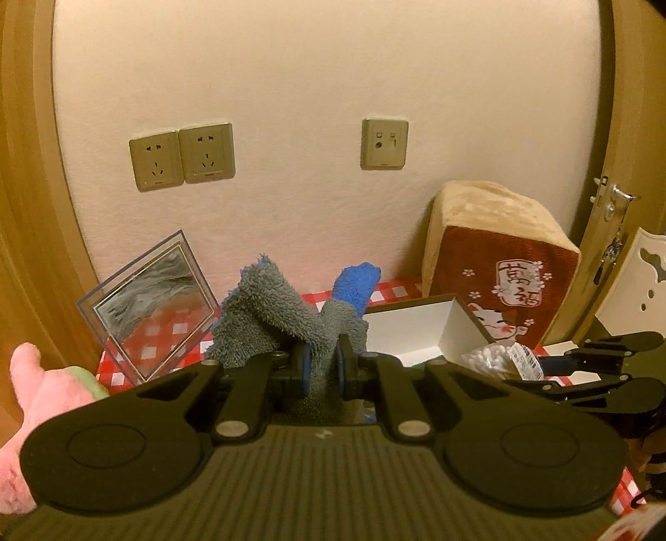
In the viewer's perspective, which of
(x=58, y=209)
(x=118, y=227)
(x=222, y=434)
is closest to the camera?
(x=222, y=434)

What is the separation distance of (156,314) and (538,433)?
48.4 centimetres

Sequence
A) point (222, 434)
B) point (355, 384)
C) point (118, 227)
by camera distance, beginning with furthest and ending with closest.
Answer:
point (118, 227)
point (355, 384)
point (222, 434)

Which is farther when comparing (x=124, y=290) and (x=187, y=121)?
(x=187, y=121)

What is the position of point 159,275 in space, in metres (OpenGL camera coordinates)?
(-0.252, -0.017, -0.432)

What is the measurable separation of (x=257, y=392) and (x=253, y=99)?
0.457 m

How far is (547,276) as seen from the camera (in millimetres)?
374

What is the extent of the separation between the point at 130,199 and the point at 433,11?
623 mm

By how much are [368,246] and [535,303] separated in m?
0.335

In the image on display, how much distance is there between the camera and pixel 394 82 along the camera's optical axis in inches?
17.79

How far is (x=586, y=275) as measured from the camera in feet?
2.369

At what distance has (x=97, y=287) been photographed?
33.9 centimetres

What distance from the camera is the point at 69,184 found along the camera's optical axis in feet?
1.283

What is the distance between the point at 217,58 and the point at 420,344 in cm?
55.3

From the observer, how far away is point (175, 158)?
1.409 feet

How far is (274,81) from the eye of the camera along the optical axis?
0.413m

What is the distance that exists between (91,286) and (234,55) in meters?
0.471

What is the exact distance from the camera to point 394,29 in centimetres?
40.0

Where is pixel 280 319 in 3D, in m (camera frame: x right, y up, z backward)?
(-0.016, -0.021, -0.115)

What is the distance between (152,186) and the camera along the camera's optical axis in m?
0.443

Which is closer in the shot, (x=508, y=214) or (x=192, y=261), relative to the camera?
(x=508, y=214)

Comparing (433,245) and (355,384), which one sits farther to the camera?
(433,245)

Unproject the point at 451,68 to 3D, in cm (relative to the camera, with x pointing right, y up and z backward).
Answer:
(23.7, 35.9, -45.3)
